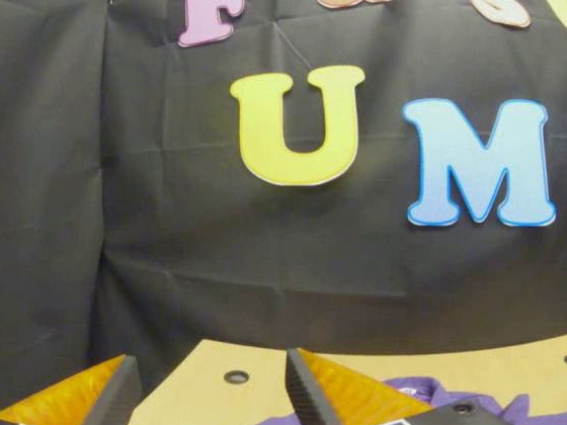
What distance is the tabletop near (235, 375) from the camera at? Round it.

Estimated at 71 centimetres.

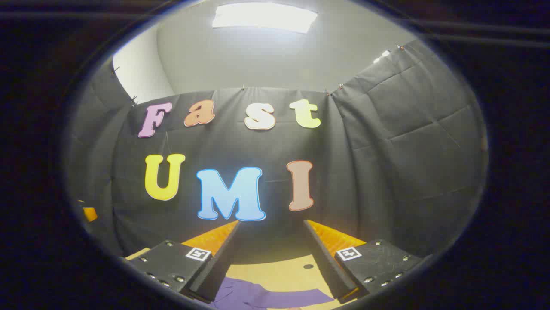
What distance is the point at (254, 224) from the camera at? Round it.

Estimated at 63 centimetres.

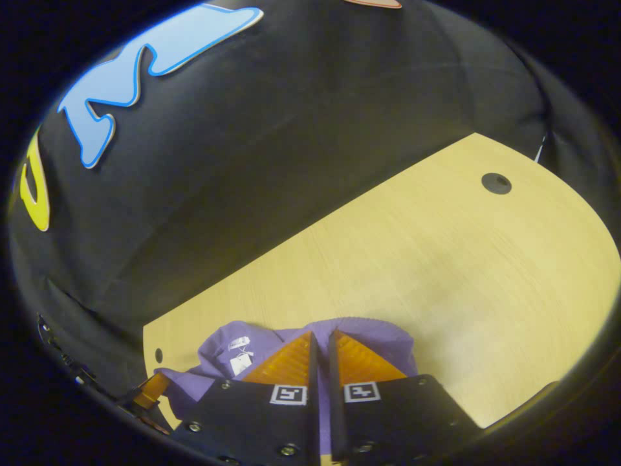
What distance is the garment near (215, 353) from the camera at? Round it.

Estimated at 26 centimetres.

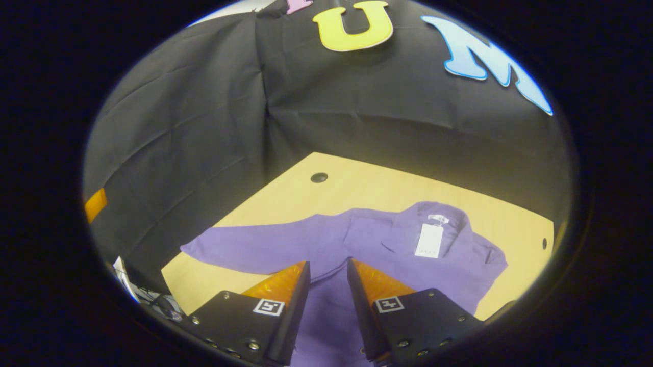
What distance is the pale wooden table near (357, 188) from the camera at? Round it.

Estimated at 44 centimetres.

